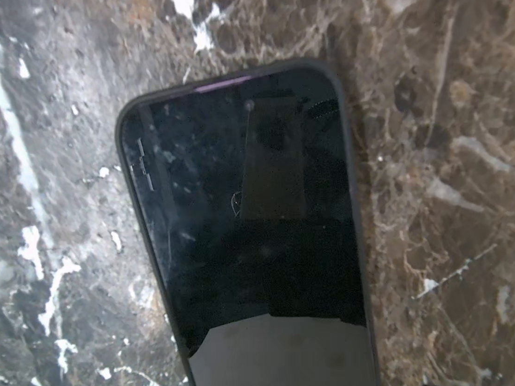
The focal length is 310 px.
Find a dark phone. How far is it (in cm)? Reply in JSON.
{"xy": [254, 264], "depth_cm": 11.3}
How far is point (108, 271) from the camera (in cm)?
12.1
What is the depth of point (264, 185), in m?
0.105
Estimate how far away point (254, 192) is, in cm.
10.6
